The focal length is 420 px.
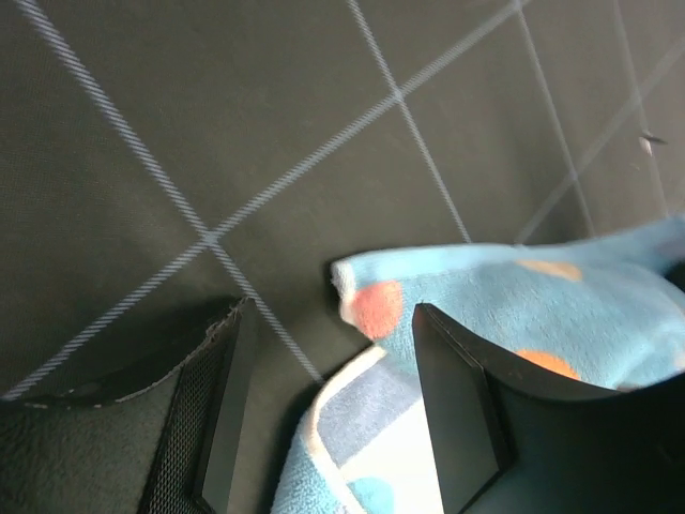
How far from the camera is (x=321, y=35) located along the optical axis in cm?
16.3

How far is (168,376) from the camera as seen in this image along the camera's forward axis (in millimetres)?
83

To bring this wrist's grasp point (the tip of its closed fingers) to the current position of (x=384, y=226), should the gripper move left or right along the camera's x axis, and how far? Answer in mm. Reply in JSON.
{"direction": "right", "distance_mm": 22}

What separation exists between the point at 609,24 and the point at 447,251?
214 millimetres

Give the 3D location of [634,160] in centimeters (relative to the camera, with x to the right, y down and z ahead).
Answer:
(21.7, -7.4, 31.0)

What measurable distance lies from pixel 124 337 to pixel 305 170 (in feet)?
0.283

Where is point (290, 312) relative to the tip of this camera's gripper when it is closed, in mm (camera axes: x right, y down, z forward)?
(-17, 2, 14)

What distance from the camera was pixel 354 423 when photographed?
17.7 cm

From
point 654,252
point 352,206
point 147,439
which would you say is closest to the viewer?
point 147,439

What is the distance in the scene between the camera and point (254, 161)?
0.151 metres

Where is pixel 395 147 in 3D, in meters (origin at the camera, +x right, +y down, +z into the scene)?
(0.023, -0.050, 0.186)

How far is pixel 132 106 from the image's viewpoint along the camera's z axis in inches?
5.08

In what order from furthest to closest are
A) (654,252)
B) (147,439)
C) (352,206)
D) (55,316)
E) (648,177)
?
(648,177) → (654,252) → (352,206) → (55,316) → (147,439)

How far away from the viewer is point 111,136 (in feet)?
0.415

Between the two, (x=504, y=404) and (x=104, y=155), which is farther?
(x=104, y=155)

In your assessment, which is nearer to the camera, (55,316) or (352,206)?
(55,316)

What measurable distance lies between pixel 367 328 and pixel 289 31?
11.8 cm

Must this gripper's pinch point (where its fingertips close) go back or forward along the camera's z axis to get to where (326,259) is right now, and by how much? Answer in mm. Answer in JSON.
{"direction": "forward", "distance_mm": 21}

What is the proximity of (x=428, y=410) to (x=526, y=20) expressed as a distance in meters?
0.218

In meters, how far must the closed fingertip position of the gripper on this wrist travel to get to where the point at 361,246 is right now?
0.040

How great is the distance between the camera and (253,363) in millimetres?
147

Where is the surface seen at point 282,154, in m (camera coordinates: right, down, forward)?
(-0.023, -0.039, 0.157)

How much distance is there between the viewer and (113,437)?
0.057m

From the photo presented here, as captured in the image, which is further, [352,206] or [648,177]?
[648,177]

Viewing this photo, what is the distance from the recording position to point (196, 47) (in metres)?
0.138

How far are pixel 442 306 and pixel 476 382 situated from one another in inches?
4.09

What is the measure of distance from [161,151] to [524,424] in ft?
0.416
